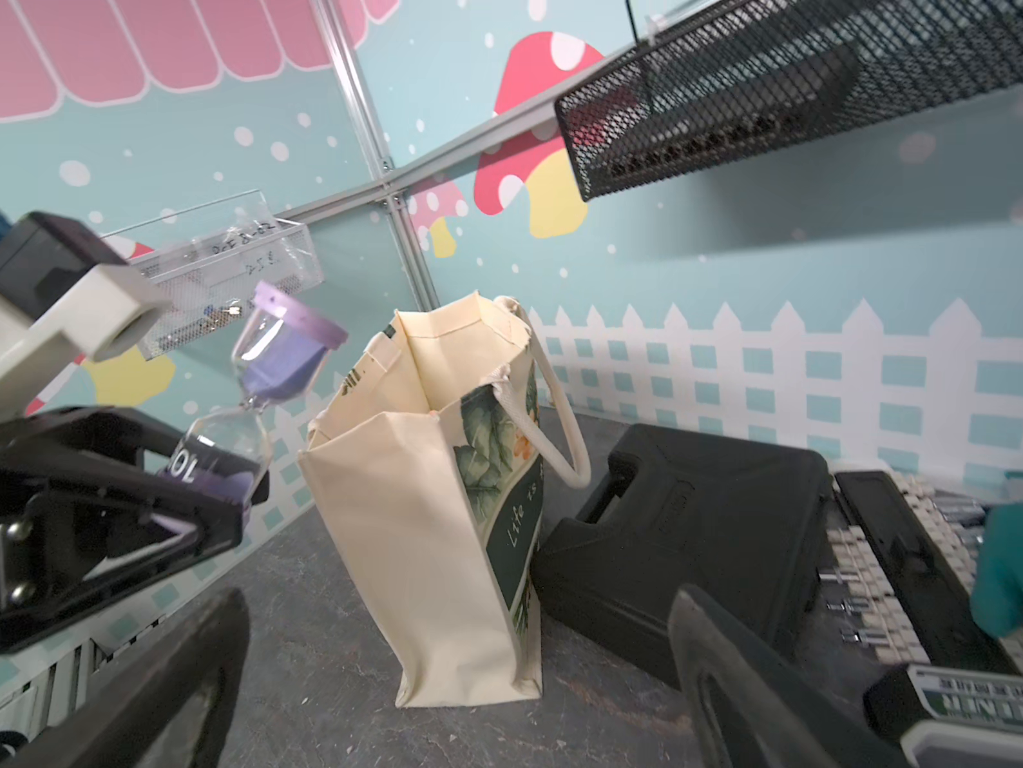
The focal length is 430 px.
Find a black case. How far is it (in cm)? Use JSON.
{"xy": [713, 520], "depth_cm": 37.3}
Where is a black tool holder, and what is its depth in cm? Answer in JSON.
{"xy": [833, 84], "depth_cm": 25.1}
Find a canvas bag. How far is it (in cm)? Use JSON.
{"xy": [421, 469], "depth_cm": 31.2}
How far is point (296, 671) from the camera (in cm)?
46.2
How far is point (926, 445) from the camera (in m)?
0.429
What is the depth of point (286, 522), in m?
0.793
